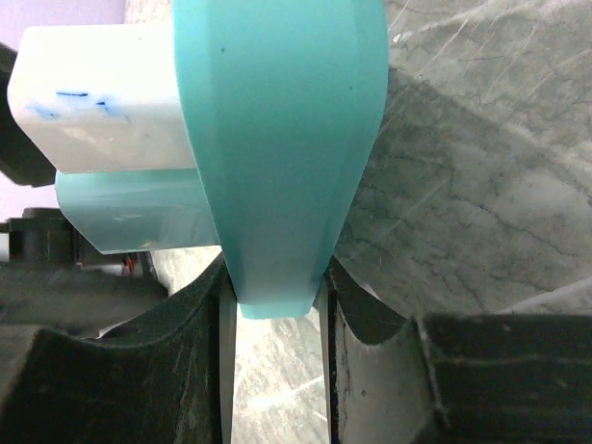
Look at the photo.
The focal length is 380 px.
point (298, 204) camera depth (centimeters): 7.5
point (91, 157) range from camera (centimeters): 8.3
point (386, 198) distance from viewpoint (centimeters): 14.2
